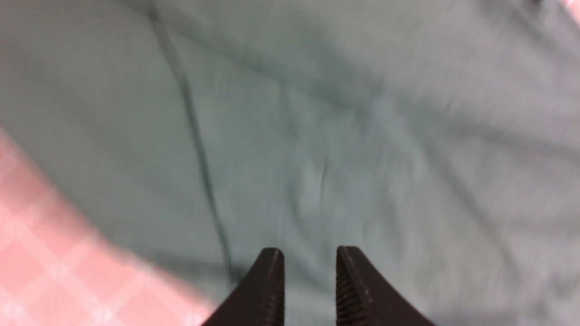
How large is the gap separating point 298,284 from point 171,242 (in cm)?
9.8

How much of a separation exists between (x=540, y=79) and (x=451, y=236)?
0.522 feet

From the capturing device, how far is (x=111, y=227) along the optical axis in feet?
1.00

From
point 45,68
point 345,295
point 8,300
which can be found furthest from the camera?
point 45,68

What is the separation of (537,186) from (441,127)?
87 mm

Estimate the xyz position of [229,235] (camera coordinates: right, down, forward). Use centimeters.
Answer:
(-5.1, 4.9, 30.5)

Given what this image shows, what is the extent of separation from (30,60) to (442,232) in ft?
1.18

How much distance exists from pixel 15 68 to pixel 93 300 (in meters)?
0.20

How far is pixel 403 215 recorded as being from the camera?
31.4cm

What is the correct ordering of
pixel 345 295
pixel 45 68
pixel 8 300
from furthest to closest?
pixel 45 68 > pixel 8 300 > pixel 345 295

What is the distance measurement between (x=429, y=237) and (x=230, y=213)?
0.494ft

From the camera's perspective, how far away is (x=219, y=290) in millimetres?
297

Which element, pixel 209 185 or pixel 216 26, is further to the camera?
pixel 216 26

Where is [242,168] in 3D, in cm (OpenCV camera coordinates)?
(-4.4, -0.2, 31.9)

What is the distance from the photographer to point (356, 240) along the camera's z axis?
12.11 inches

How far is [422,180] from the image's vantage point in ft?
1.05

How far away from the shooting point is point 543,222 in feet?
1.04

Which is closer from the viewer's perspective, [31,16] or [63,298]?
[63,298]

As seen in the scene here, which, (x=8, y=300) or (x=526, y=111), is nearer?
(x=8, y=300)

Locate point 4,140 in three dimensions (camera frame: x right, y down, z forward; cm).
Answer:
(-22.8, -2.4, 32.0)

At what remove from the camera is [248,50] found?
1.141 ft

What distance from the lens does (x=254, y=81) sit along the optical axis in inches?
13.38

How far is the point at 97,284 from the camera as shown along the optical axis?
0.29m
